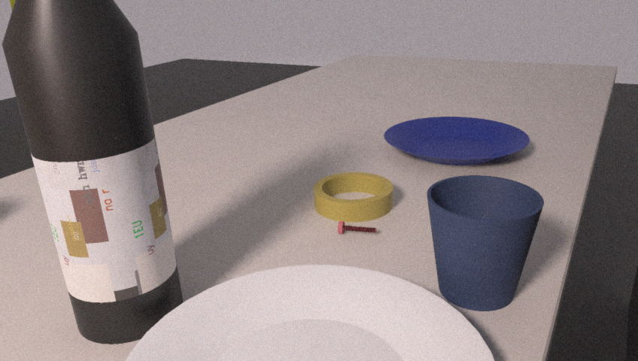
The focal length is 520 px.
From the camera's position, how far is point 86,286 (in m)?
0.395

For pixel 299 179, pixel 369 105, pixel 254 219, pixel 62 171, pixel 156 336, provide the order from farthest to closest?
1. pixel 369 105
2. pixel 299 179
3. pixel 254 219
4. pixel 156 336
5. pixel 62 171

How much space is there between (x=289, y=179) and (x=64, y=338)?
0.368 metres

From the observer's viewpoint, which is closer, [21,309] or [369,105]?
[21,309]

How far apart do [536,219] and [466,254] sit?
0.059 metres

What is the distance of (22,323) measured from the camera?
0.444 m

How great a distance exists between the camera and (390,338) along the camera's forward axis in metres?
0.398

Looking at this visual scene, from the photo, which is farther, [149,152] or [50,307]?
[50,307]

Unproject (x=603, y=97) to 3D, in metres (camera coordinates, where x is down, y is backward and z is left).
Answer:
(-0.171, -1.067, -0.584)

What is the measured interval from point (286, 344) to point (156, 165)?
0.559ft

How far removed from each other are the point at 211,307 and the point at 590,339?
136.3 cm

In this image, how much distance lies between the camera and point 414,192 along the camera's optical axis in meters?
0.665

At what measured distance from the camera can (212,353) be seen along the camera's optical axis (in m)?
0.390

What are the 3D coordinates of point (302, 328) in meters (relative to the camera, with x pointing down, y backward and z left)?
(0.119, -0.416, 0.013)

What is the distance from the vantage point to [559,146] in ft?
2.632

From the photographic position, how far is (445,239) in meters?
0.417

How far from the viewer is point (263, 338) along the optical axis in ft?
1.336
